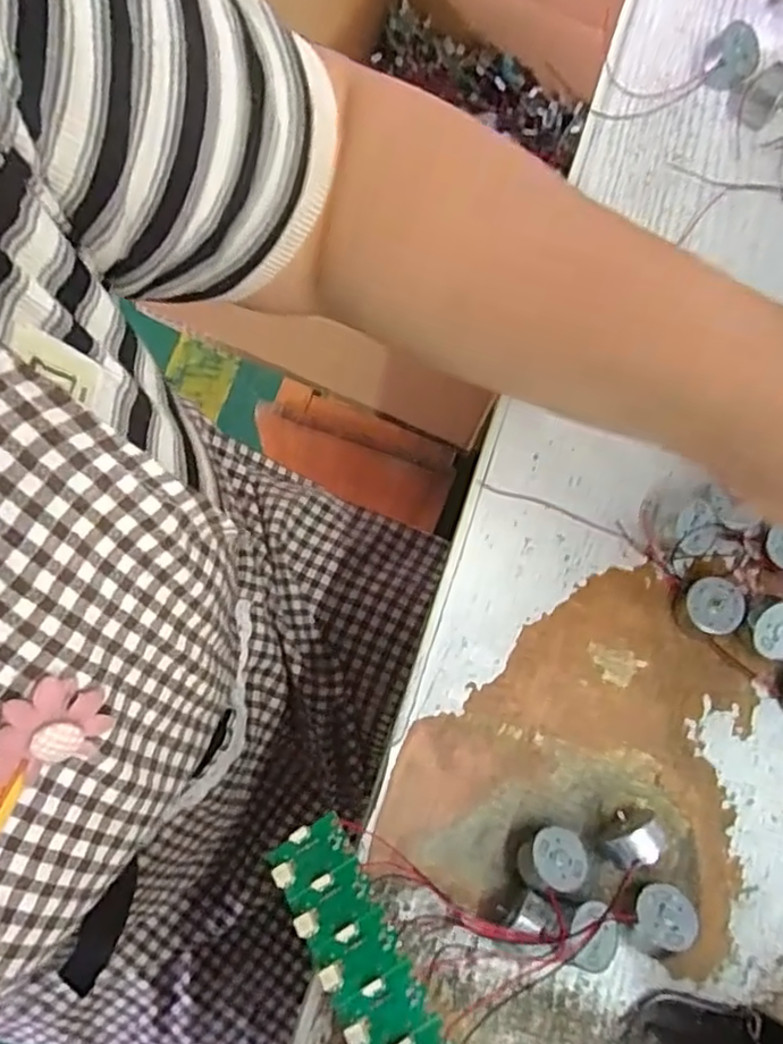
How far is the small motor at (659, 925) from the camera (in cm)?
26.8
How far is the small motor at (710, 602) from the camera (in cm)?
29.5
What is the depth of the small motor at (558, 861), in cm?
27.3
